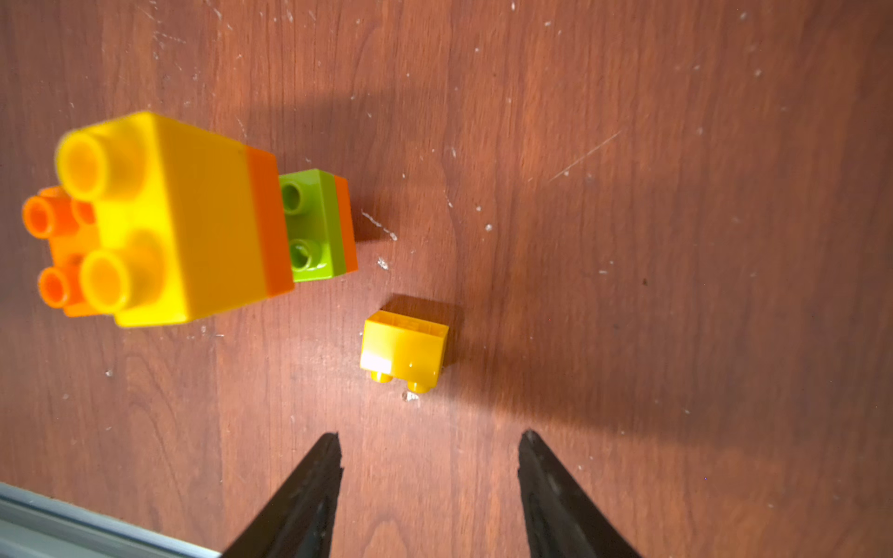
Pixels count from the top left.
the yellow lego brick at 404,343 maximum length: 1.2 inches
the green block at 308,187 ↔ the yellow lego brick at 404,343 distance: 2.4 inches
